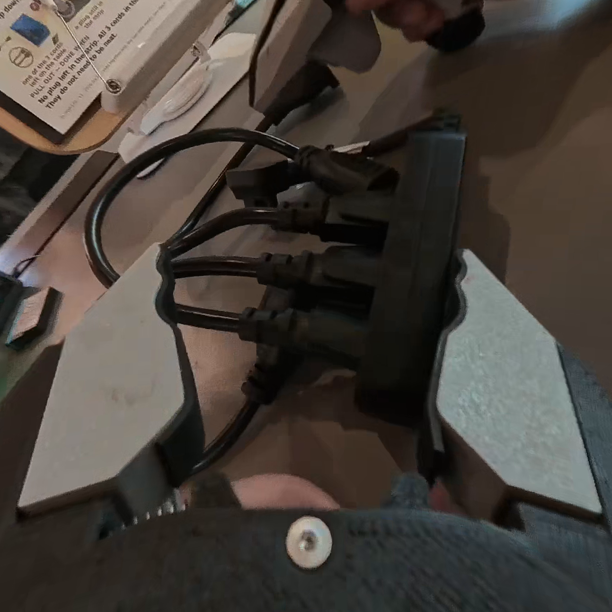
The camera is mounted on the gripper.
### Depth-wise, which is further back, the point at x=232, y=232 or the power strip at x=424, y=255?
The point at x=232, y=232 is the more distant one.

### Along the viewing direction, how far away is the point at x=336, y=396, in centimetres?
I'd estimate 17.6 centimetres.

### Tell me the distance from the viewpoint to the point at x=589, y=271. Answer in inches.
Roughly 5.6 inches from the viewpoint.

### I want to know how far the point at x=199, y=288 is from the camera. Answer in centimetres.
27.1 centimetres, roughly.

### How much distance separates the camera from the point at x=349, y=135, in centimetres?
Estimated at 26.0 centimetres.

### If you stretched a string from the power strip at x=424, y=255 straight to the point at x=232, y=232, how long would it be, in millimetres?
They're about 179 millimetres apart.

